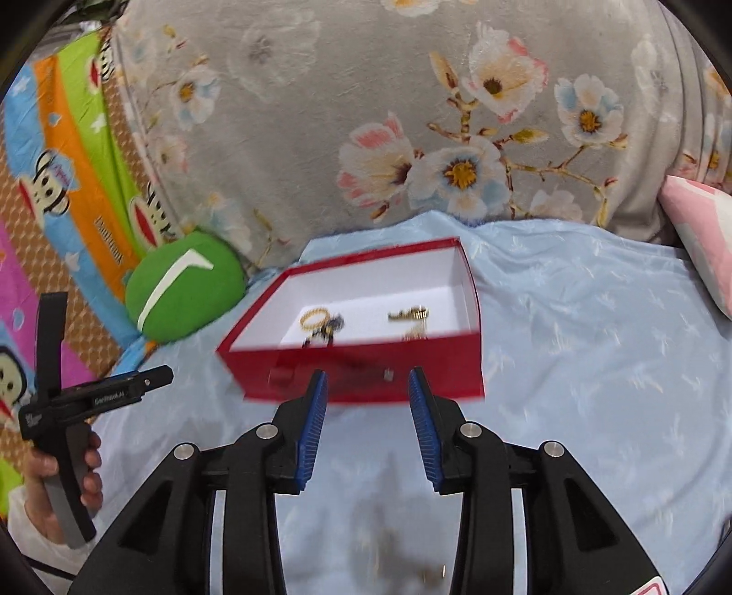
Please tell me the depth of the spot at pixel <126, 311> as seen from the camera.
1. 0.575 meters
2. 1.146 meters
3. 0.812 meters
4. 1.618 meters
1.
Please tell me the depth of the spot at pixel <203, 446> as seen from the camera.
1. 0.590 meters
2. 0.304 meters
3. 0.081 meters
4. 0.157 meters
2.
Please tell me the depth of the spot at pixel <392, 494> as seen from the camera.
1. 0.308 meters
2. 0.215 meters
2.
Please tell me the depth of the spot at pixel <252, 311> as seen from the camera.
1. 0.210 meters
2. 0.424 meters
2.
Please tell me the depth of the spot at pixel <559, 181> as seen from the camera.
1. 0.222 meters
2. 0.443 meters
2.
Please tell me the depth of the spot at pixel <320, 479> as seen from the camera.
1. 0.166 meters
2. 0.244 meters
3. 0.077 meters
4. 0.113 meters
2.
